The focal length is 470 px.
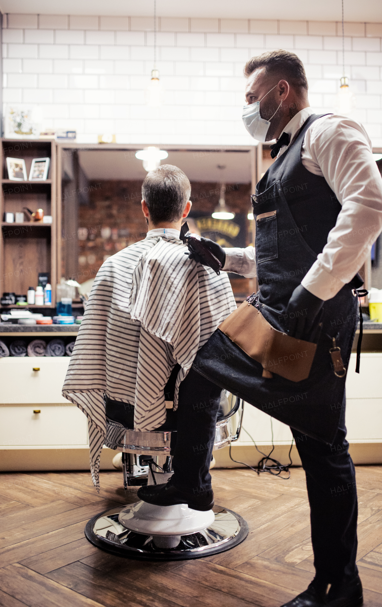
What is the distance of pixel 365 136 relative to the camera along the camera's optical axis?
1151mm

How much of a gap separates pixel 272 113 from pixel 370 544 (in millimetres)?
1513

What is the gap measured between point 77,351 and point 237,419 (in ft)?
2.28

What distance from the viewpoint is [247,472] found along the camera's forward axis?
2.56 m

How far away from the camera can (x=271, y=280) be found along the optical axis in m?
1.24

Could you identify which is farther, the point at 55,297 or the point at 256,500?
the point at 55,297

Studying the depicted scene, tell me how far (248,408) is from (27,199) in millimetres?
1983

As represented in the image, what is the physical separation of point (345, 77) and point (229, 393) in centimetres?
228

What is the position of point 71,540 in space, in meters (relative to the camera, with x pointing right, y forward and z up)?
(-0.44, 1.70, -0.87)

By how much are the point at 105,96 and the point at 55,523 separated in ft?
8.80

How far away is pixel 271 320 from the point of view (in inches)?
47.9

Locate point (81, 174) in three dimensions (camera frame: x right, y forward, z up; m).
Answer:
(-0.71, 3.00, 0.83)

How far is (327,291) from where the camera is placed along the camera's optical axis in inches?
41.5

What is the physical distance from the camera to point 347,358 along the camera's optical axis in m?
1.20

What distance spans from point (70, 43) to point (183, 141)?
104 cm

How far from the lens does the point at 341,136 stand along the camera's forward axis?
1088 millimetres

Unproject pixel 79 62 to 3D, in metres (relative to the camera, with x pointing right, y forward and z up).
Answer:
(-0.77, 3.21, 1.67)

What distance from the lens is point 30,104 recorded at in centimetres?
318

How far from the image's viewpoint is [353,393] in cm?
261

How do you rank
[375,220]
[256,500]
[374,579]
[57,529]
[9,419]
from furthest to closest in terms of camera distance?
1. [9,419]
2. [256,500]
3. [57,529]
4. [374,579]
5. [375,220]

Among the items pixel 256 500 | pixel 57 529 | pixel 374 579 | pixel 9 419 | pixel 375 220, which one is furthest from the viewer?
pixel 9 419

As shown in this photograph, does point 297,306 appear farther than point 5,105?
No

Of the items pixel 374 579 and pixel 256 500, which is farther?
pixel 256 500
